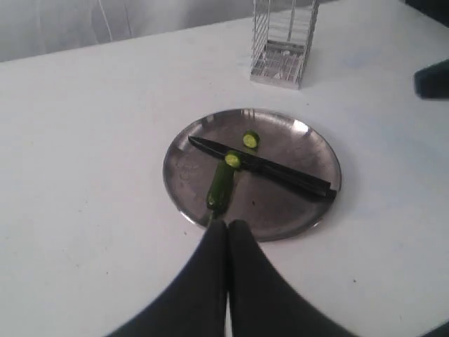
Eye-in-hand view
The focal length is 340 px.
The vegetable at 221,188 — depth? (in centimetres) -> 46 centimeters.
